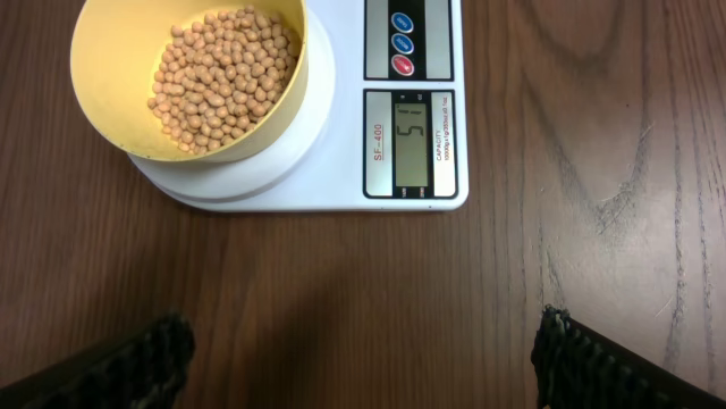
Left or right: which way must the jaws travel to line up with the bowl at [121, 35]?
left
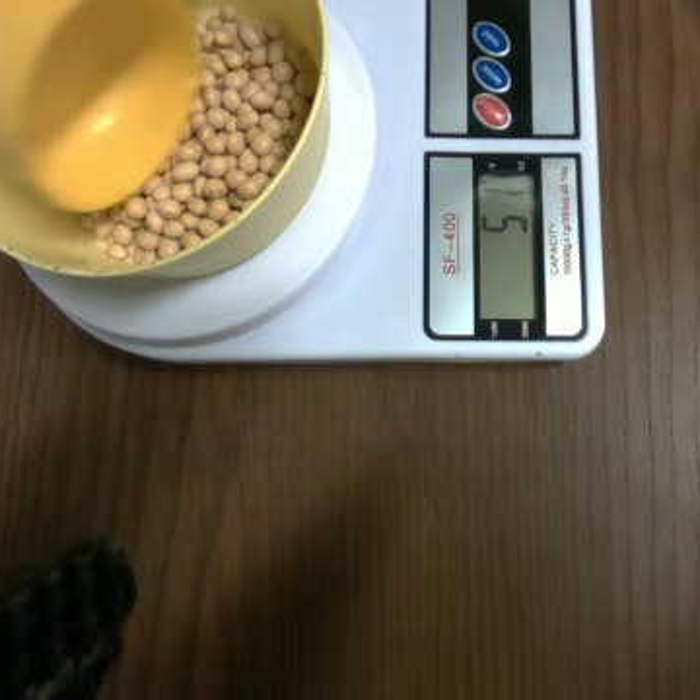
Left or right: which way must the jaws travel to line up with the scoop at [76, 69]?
left
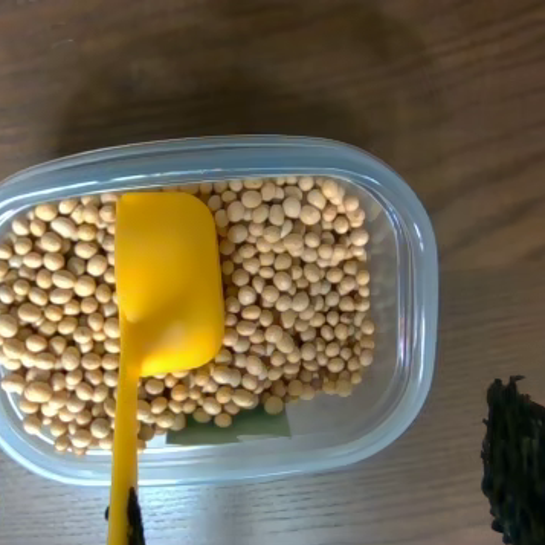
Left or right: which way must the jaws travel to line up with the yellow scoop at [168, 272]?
left
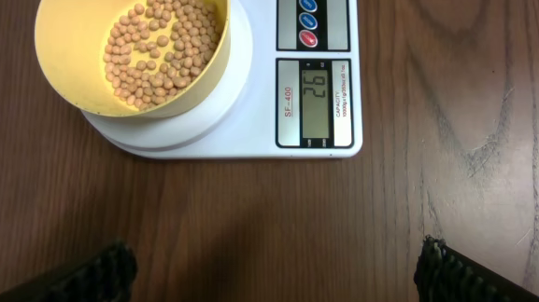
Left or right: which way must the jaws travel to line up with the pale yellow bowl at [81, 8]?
left
